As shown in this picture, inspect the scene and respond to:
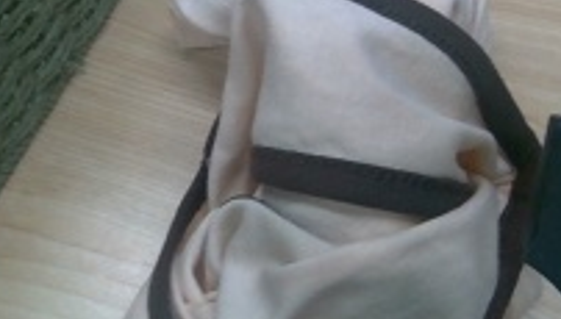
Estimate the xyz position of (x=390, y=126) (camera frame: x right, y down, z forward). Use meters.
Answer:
(0.023, -0.007, 0.133)

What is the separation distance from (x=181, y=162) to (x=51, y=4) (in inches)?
2.88

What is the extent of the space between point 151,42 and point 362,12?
12.2 cm

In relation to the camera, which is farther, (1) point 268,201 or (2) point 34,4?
(2) point 34,4

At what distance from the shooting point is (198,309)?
6.20 inches

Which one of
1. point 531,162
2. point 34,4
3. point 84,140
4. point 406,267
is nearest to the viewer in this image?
point 406,267

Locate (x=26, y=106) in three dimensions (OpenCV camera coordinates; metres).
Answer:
(-0.092, -0.019, 0.208)

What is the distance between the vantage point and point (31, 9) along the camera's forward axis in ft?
0.63

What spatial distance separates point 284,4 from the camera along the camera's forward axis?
0.14m

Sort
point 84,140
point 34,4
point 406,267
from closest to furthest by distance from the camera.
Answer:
point 406,267 → point 34,4 → point 84,140

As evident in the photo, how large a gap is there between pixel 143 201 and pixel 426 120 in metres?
0.11

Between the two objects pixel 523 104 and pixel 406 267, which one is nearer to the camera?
pixel 406 267

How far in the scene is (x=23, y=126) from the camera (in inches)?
8.21

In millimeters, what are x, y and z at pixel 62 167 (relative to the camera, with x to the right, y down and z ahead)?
(-79, 3, 213)

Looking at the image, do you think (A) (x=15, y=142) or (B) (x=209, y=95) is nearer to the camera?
(A) (x=15, y=142)

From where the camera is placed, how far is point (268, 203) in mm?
149

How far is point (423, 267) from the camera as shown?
13.0cm

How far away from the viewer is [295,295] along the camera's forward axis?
129 mm

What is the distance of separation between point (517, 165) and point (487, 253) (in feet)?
0.12

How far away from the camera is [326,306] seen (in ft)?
0.43

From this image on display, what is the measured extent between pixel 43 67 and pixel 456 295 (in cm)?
15.7

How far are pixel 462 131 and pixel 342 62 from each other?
3.2cm

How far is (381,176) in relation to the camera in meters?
0.13
